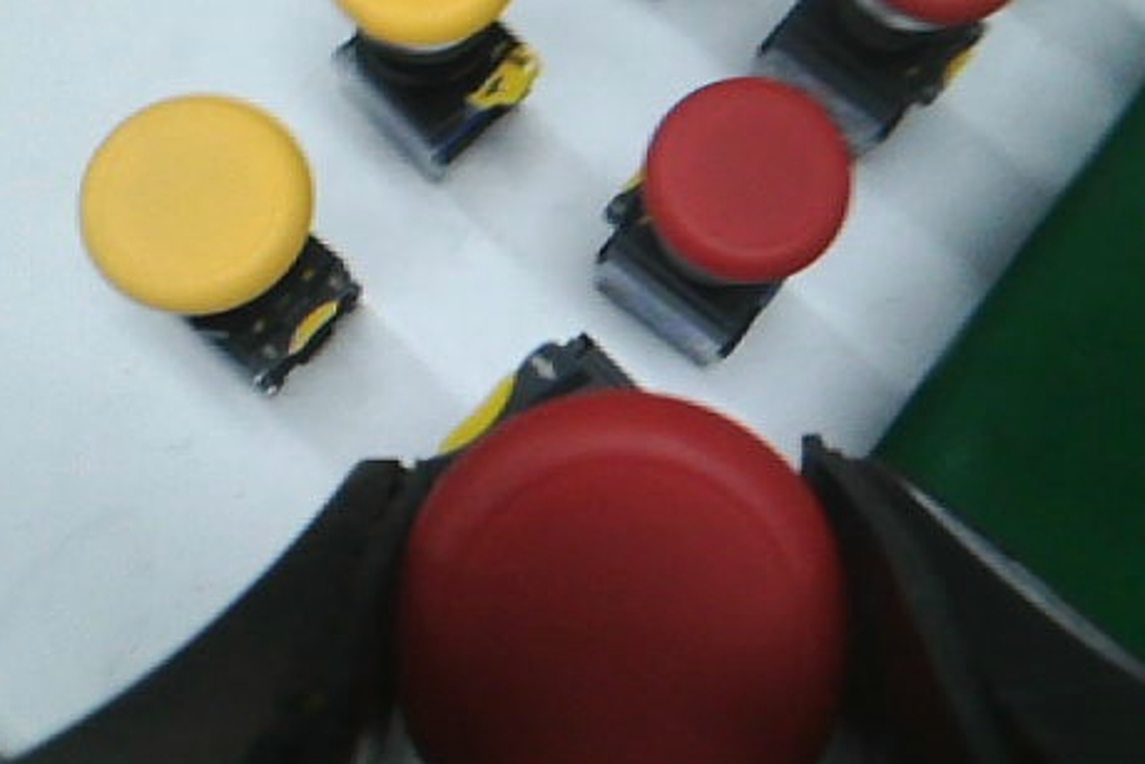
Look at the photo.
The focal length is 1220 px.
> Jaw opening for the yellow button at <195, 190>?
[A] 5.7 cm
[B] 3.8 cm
B
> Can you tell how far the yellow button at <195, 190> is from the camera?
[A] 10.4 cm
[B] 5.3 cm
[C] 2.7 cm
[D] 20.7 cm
D
